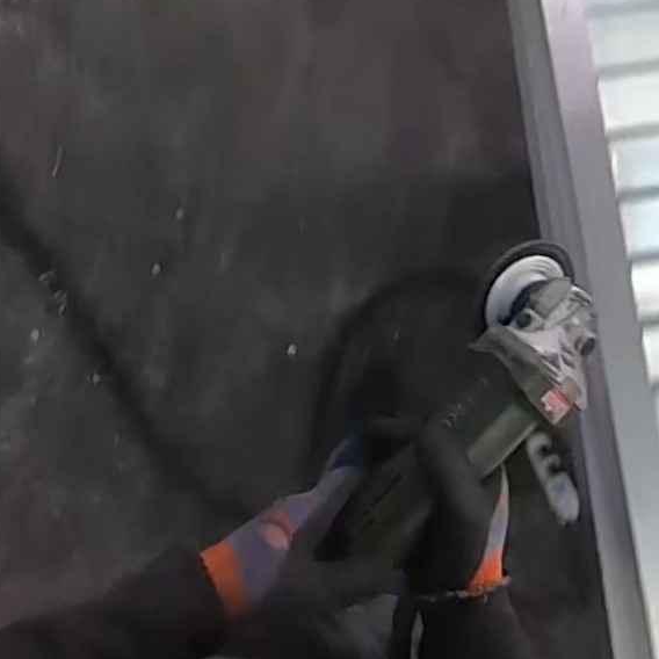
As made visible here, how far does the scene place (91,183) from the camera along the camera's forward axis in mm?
1497

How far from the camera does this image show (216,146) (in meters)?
1.506

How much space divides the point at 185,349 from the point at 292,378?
239mm

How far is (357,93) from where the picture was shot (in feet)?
4.847

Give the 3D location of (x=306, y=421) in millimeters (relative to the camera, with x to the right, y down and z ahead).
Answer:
(-46, 187, 1436)

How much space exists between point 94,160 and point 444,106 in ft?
2.447

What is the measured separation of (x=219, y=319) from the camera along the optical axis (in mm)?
1491

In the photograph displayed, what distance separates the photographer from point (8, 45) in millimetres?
1513

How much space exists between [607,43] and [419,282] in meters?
0.613

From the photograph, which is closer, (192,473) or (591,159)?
(591,159)

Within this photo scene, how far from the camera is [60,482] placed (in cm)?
144.0

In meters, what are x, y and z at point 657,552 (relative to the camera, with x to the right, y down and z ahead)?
(0.367, 0.250, 0.794)

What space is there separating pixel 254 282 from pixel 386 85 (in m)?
0.491

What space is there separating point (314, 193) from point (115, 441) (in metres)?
0.664

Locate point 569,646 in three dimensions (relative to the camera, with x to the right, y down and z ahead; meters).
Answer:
(0.473, 0.626, 1.402)

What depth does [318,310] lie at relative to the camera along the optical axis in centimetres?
147.0

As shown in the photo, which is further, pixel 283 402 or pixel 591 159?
pixel 283 402

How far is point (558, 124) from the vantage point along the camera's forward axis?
847 millimetres

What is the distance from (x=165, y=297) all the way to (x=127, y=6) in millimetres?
631

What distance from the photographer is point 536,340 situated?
49.1 cm
